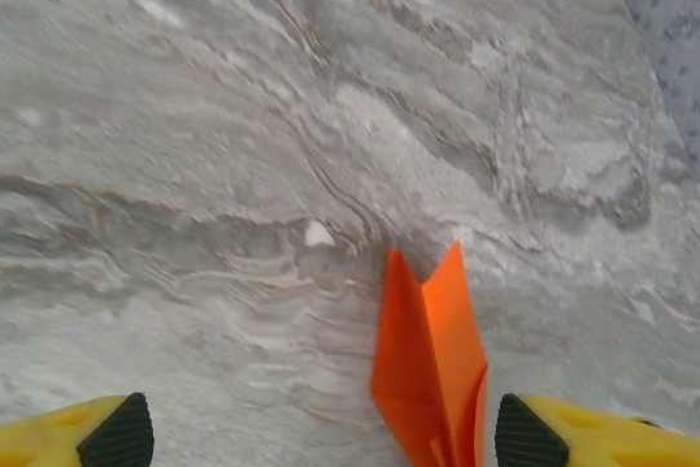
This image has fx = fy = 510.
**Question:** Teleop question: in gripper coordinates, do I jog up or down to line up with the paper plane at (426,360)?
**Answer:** Shift down.

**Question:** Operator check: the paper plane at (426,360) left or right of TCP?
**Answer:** For the paper plane at (426,360), it's right.

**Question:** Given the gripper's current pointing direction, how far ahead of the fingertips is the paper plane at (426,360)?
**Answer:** Roughly 18.9 cm ahead of the tips.

